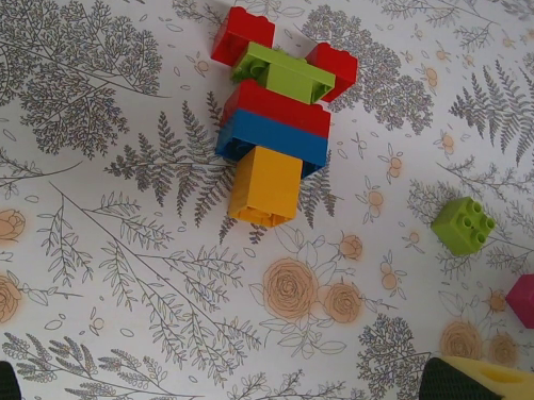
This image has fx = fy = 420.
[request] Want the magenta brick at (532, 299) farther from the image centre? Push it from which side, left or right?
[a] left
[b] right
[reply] a
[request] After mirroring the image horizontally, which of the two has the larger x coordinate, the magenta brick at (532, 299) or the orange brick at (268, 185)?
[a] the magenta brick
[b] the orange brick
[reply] b
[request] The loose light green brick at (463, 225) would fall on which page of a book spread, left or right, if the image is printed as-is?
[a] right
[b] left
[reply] a
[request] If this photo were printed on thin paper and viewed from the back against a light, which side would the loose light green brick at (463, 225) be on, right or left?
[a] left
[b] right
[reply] a
